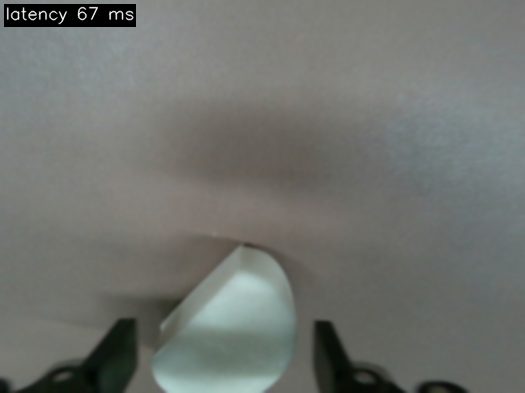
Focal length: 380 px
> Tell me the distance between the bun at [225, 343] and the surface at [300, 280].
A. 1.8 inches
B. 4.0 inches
A
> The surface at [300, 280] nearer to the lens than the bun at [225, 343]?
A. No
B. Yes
A
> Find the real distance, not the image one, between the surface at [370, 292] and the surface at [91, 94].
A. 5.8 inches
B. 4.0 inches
A
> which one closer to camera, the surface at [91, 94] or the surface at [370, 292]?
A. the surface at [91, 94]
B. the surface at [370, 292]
A
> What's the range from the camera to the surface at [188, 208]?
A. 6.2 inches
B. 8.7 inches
A
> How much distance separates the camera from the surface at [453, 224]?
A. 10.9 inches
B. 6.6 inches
B
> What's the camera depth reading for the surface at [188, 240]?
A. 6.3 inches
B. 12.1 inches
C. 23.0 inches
A
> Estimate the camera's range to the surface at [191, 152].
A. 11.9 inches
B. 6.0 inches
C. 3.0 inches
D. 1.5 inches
B
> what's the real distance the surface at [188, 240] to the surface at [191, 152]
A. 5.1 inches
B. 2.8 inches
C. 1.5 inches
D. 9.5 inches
C
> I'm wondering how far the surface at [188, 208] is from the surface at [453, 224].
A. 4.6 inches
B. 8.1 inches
A
